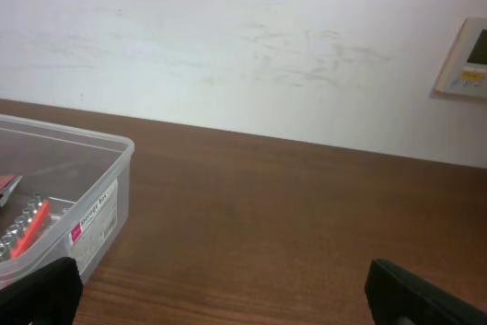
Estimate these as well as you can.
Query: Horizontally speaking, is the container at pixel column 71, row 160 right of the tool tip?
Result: no
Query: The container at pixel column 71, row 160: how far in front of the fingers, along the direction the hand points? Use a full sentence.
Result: Depth-wise, along the approach, the container at pixel column 71, row 160 lies in front of the fingers by 24.0 cm.
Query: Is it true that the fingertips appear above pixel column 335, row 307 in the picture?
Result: Yes.
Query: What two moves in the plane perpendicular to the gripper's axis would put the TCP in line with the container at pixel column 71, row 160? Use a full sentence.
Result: The in-plane displacement from the gripper axis to the container at pixel column 71, row 160 amounts to 17.6 cm to the left and 6.8 cm down.
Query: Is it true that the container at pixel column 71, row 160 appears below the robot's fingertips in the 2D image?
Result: No.
